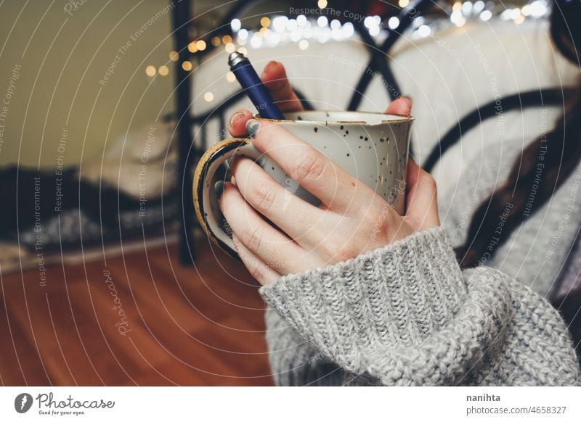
how far is it the mug rim located at <338, 122> to the ceramic mug located at <330, 137>
=> about 0.009 meters
Next: overall length of the ceramic mug located at <330, 137>.
=> about 0.119 meters
So how far away from us is the mug rim in this picture?
=> about 0.254 meters
